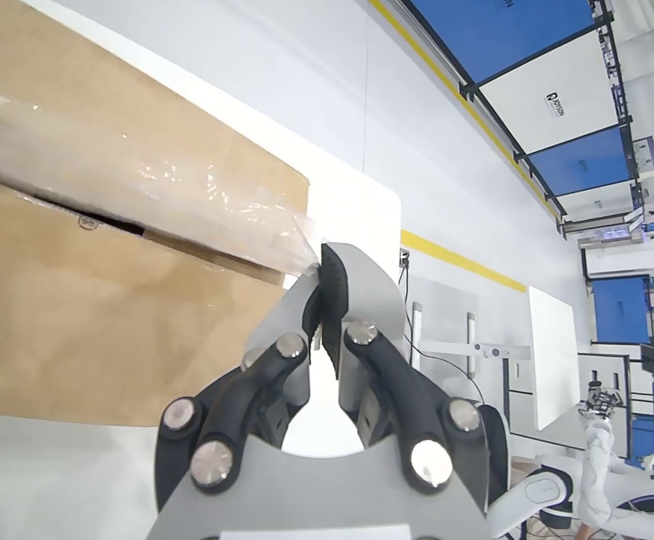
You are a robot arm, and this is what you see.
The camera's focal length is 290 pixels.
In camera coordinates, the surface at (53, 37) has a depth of 17.0cm.
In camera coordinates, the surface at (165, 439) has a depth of 6.7cm.
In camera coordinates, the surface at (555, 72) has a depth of 229.7cm.
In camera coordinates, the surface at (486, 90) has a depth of 261.2cm.
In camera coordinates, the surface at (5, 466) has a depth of 25.4cm.
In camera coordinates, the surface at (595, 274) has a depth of 487.5cm.
